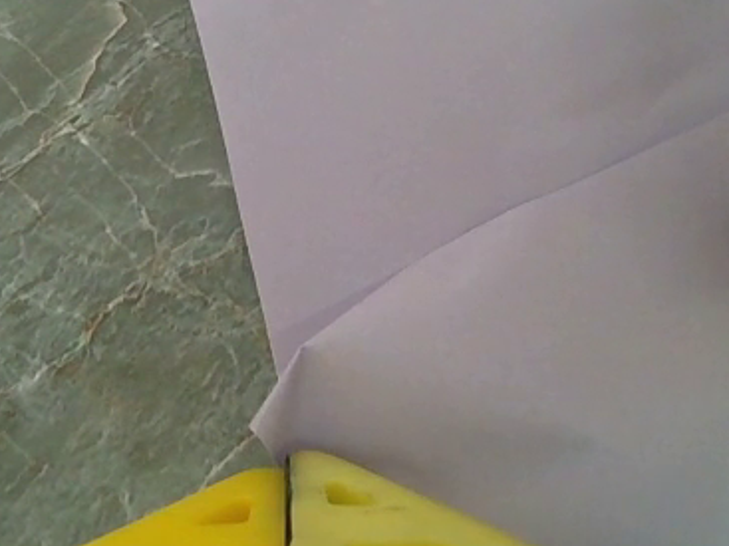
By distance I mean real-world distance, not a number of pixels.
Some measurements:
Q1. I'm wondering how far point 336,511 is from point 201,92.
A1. 6.6 cm

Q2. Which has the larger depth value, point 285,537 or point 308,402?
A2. point 308,402

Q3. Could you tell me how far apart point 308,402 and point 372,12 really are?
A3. 5.8 cm

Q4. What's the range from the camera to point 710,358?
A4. 9.5 cm

